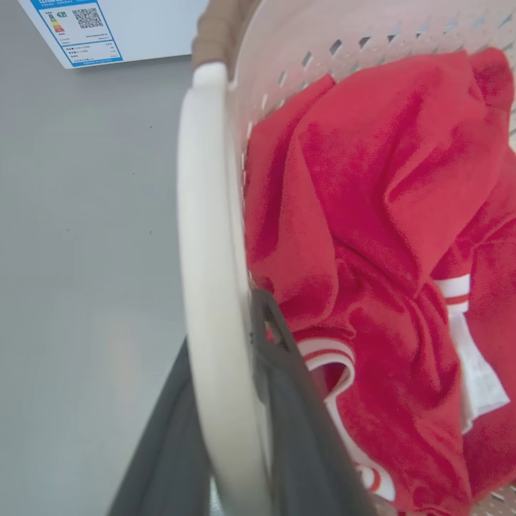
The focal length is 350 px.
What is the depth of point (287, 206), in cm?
11.6
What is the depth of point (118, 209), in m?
0.233
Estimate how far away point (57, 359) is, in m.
0.218
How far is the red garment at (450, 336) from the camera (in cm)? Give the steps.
True size: about 16.3 cm
Edges: (342, 81), (511, 480)
Apparent size = sqrt((511 - 342)^2 + (480 - 81)^2) = 433 px
Depth = focal length * true size / apparent size = 350 * 16.3 / 433 = 13.2 cm
